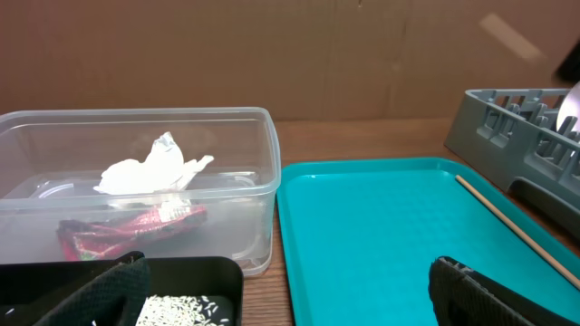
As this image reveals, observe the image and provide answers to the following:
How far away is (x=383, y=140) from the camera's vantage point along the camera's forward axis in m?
0.565

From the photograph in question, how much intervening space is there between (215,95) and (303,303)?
446 mm

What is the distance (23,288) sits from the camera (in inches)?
9.67

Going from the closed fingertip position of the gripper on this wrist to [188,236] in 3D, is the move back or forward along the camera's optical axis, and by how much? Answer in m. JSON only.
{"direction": "forward", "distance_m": 0.157}

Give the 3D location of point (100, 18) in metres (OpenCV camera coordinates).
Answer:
(-0.326, -0.248, 0.497)

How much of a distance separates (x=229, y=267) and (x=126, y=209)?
0.095 meters

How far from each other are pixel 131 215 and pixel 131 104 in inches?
16.52

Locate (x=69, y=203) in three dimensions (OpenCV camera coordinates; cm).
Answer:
(-17.1, 3.0, 22.4)

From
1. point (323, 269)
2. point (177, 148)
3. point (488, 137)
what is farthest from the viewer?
point (488, 137)

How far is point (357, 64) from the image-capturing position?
58.5cm

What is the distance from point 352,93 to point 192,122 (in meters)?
0.357

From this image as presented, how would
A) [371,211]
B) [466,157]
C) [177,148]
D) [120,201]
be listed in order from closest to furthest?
[120,201] → [177,148] → [371,211] → [466,157]

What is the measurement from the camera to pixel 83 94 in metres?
0.560

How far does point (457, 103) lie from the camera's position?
0.655 meters

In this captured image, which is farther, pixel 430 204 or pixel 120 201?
pixel 430 204

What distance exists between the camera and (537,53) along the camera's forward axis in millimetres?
619

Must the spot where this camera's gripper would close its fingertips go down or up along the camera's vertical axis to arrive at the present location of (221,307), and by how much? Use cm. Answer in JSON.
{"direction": "down", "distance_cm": 9.2}

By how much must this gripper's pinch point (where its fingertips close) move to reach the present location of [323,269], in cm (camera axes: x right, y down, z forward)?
(3.4, 7.4, 20.5)

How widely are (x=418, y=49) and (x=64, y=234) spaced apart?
2.058ft

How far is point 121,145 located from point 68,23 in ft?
0.944

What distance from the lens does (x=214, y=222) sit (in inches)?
9.76

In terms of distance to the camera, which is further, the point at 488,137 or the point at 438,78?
the point at 438,78

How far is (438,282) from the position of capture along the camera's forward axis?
9.1 cm

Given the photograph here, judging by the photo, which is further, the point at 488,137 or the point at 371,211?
the point at 488,137

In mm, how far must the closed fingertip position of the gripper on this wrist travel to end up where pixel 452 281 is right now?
48

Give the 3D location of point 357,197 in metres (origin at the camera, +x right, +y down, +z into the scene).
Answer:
(0.091, 0.046, 0.403)

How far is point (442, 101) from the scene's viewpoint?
2.128ft
